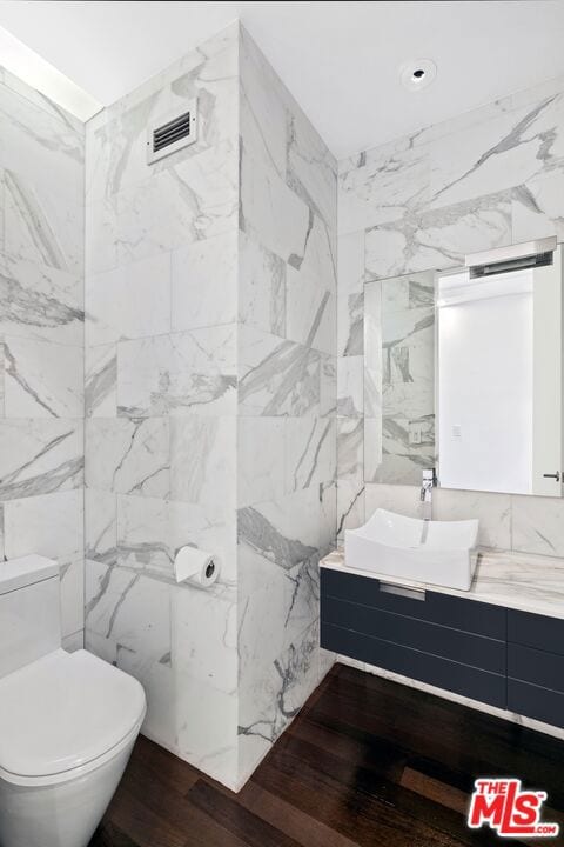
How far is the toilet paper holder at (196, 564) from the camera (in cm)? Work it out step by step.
Edges: (173, 567), (219, 567)
Physical size ≈ 15.8 cm
Size in the image = 219 − 173 = 46 px
Focal length ≈ 410 px
Depth = focal length × physical size ÷ size in the image = 410 × 15.8 ÷ 46 = 140.8 cm
